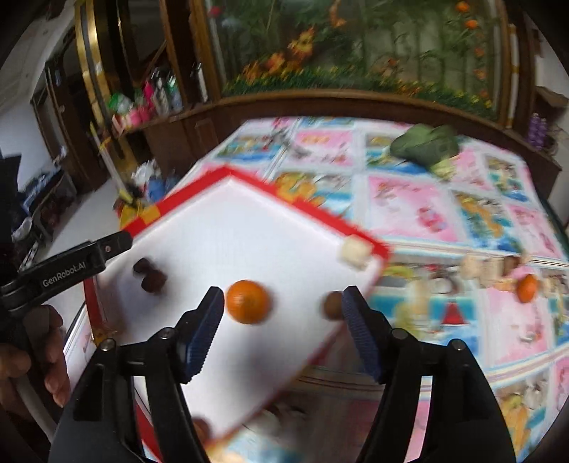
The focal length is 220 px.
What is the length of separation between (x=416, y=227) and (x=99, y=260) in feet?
0.972

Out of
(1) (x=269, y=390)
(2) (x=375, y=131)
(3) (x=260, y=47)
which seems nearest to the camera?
(1) (x=269, y=390)

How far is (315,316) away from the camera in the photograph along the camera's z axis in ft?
0.530

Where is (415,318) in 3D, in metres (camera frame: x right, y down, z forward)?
(0.111, 0.069, 0.148)

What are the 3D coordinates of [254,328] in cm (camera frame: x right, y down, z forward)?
(-2.2, 7.2, 15.9)

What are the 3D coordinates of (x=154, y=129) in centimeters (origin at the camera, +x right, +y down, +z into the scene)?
(-82.7, -68.9, 113.0)

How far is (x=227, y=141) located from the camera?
0.436m

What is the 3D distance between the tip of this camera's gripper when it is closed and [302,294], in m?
0.051

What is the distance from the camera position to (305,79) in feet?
3.055

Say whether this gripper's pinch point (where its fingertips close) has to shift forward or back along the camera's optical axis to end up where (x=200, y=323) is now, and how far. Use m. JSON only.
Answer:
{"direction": "back", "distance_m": 0.048}

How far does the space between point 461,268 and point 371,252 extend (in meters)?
0.107

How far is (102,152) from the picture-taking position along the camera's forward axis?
1.195 metres

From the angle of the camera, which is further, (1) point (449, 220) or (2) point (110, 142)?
(2) point (110, 142)

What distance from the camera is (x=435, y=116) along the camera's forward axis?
78.5cm

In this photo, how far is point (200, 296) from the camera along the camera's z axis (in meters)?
0.182

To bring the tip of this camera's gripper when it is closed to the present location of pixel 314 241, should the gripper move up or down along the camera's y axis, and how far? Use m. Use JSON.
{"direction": "up", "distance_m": 0.030}

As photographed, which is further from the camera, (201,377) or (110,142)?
(110,142)

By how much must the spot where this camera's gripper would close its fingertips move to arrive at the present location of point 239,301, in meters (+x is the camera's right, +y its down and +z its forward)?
(-0.031, 0.010, 0.018)

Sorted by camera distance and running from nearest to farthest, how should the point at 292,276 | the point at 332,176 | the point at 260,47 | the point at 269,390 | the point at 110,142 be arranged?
the point at 269,390, the point at 292,276, the point at 332,176, the point at 260,47, the point at 110,142

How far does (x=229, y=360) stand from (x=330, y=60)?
1243 millimetres

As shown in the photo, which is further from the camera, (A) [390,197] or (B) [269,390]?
(A) [390,197]

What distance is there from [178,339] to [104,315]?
0.185 meters

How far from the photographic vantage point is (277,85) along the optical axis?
976mm

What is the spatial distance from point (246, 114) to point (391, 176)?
107.7 cm

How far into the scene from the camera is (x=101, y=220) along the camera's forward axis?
5.561ft

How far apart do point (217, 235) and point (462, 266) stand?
263 mm

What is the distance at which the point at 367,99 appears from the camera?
869 millimetres
